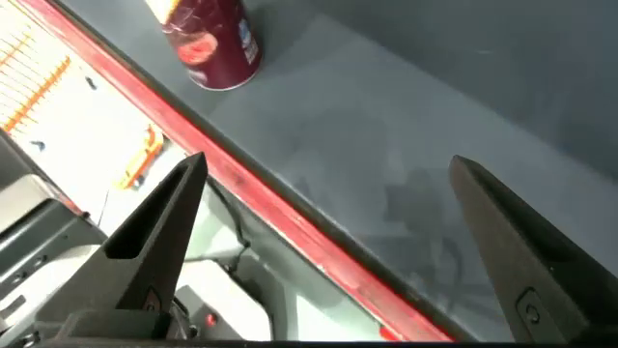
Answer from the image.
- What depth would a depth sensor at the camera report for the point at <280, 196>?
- Estimated at 24.0 cm.
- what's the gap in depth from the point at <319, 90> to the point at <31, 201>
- I'd say 12.6 cm.
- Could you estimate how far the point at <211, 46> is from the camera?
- 23.5 cm, roughly.
